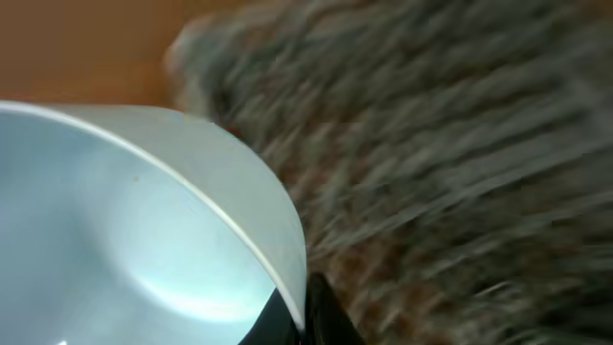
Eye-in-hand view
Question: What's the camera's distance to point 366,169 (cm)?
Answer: Approximately 39.1 centimetres.

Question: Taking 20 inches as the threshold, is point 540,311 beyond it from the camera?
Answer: Nope.

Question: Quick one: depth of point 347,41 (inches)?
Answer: Approximately 15.9 inches.

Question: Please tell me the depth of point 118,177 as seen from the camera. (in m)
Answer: Approximately 0.113 metres.

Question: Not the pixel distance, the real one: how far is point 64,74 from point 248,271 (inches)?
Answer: Approximately 18.4 inches.

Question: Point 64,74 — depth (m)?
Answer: Approximately 0.425 metres.

